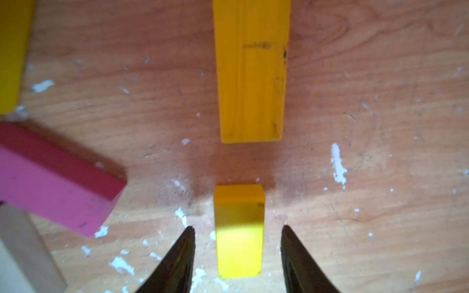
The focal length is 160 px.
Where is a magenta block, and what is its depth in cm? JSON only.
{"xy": [55, 187], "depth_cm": 7.7}
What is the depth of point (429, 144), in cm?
10.0
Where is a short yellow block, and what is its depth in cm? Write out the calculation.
Location: (238, 243)
Edge pixels: (238, 184), (241, 277)
Apparent size = sqrt((241 - 238)**2 + (277 - 184)**2) = 93 px
Real size ~ 5.6 cm
Distance = focal length * real size / apparent size = 160 * 5.6 / 93 = 9.6 cm
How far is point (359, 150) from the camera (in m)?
0.098
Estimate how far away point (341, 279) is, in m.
0.137
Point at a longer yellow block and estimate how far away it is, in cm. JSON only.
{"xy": [251, 71], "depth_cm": 6.8}
